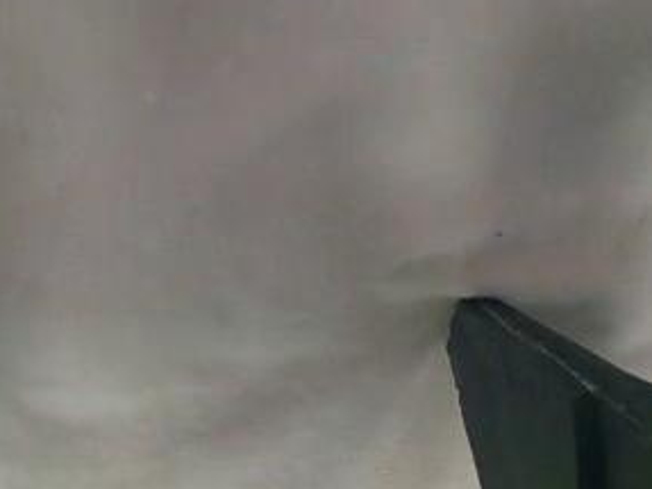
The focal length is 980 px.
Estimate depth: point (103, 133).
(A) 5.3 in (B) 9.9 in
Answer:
A
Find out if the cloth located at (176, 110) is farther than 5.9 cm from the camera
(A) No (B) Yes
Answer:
B
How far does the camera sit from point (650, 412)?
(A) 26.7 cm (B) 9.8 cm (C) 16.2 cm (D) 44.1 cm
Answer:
B
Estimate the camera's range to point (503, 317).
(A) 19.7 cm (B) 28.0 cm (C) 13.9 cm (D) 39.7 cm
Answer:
C
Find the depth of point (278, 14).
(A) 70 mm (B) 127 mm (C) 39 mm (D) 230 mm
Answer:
B
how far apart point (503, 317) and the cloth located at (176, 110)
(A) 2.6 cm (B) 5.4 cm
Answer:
B
